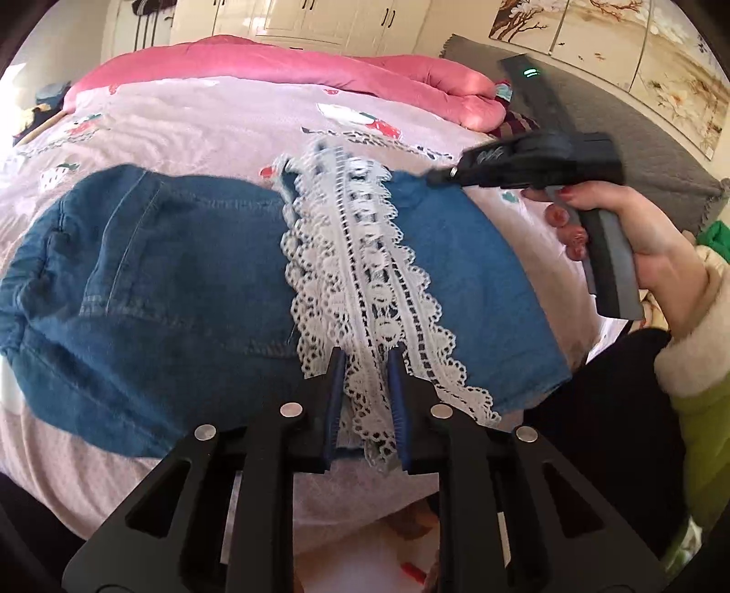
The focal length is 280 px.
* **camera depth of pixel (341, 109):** 453 mm
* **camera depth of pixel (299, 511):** 104 mm
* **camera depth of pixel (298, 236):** 157 mm
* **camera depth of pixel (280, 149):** 290 mm
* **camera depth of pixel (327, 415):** 78 mm
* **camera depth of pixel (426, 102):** 744 mm
